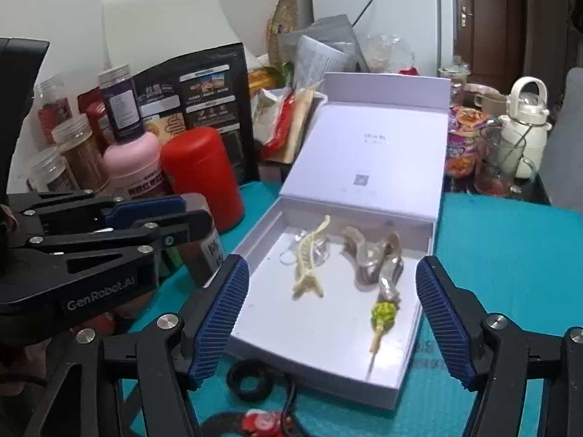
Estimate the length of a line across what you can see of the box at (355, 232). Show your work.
Physical size ≈ 23.3 cm
Edge pixels: (262, 216), (432, 246)
Size in pixels = √((432 - 262)² + (246 - 216)²) = 173 px
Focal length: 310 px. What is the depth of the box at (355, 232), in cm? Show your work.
Distance = focal length × physical size / size in pixels = 310 × 23.3 / 173 = 41.8 cm
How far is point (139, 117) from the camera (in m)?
0.405
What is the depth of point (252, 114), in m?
0.550
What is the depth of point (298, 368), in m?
0.231
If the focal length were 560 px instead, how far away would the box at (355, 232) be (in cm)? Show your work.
Distance = focal length × physical size / size in pixels = 560 × 23.3 / 173 = 75.4 cm
